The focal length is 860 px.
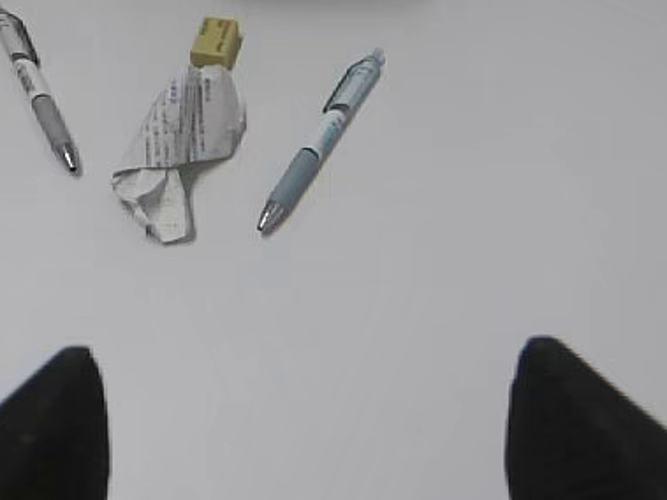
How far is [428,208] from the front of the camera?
0.430 metres

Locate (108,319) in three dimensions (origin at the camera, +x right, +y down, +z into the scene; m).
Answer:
(-0.101, 0.031, 0.387)

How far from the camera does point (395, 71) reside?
489mm

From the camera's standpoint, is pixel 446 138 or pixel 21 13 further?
pixel 21 13

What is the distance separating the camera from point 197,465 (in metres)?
0.348

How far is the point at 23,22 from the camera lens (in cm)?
50.4

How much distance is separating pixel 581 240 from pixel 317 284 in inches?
5.14

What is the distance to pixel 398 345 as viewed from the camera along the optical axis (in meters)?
0.382

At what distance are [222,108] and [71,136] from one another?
83 mm

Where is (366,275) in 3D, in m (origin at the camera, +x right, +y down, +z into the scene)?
(0.016, 0.012, 0.404)

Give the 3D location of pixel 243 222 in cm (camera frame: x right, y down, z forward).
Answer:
(-4.4, -1.3, 42.1)

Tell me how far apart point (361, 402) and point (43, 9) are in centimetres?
31.5

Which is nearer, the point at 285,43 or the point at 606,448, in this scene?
the point at 606,448

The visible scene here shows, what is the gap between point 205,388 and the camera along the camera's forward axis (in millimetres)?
368

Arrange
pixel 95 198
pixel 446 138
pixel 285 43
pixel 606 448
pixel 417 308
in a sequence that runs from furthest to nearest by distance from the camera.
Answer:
pixel 285 43, pixel 446 138, pixel 95 198, pixel 417 308, pixel 606 448

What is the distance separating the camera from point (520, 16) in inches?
20.48

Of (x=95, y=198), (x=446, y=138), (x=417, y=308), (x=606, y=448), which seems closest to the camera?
(x=606, y=448)

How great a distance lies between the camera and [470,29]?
51.3 centimetres

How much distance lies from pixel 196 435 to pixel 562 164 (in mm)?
233

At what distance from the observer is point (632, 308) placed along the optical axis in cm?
39.8

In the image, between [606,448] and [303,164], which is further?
[303,164]

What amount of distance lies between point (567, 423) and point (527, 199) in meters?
0.346

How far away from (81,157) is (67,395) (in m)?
0.362
